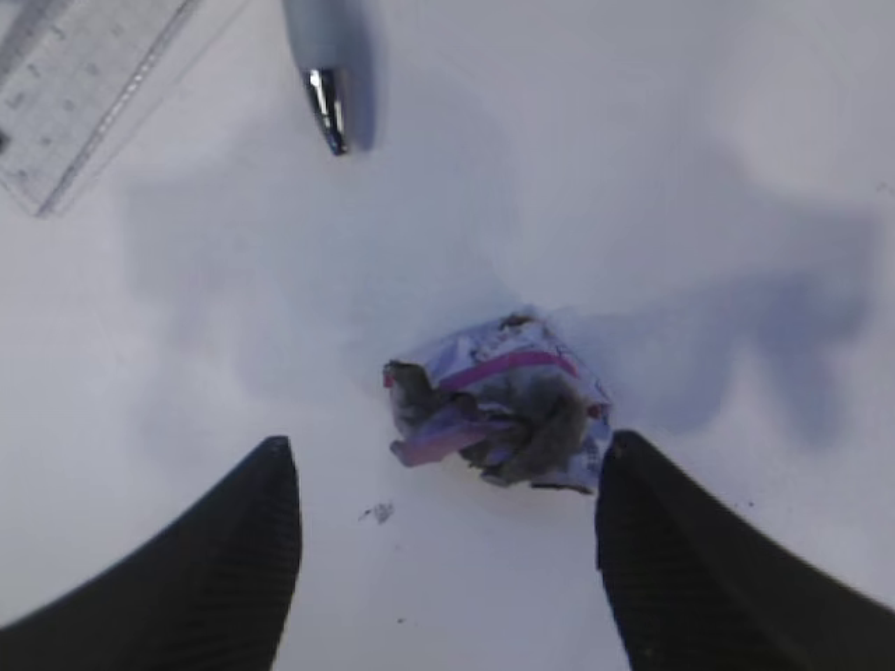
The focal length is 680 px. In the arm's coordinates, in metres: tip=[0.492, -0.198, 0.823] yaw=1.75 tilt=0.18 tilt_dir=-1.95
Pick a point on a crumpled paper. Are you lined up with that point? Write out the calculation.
Crumpled paper: at (497, 406)
Going straight down, the gripper lands at: (450, 423)
Offset right in the image ≈ 0.009 m
Offset up in the image ≈ 0.004 m
Image right, in the arm's axes = (cos(yaw), sin(yaw)) = (cos(1.75), sin(1.75)) = (-0.178, 0.984)
Image up, in the arm's axes = (-sin(yaw), cos(yaw)) = (-0.984, -0.178)
Move = offset right × image right + offset up × image up = 0.009 × (-0.178, 0.984) + 0.004 × (-0.984, -0.178) = (-0.006, 0.008) m
New position = tip + move = (0.492, -0.198) + (-0.006, 0.008) = (0.486, -0.190) m
Distance to move = √((-0.006)² + 0.008²) = 0.010 m
Lined up (within 0.02 m)? 0.010 < 0.02, so yes
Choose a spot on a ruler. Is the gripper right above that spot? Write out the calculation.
Ruler: at (87, 87)
Going straight down, the gripper lands at: (450, 423)
Offset right in the image ≈ -0.080 m
Offset up in the image ≈ 0.059 m
Image right, in the arm's axes = (cos(yaw), sin(yaw)) = (cos(1.75), sin(1.75)) = (-0.178, 0.984)
Image up, in the arm's axes = (-sin(yaw), cos(yaw)) = (-0.984, -0.178)
Move = offset right × image right + offset up × image up = -0.080 × (-0.178, 0.984) + 0.059 × (-0.984, -0.178) = (-0.044, -0.089) m
New position = tip + move = (0.492, -0.198) + (-0.044, -0.089) = (0.448, -0.287) m
Distance to move = √((-0.044)² + (-0.089)²) = 0.099 m
Lined up (within 0.02 m)? 0.099 ≥ 0.02, so no
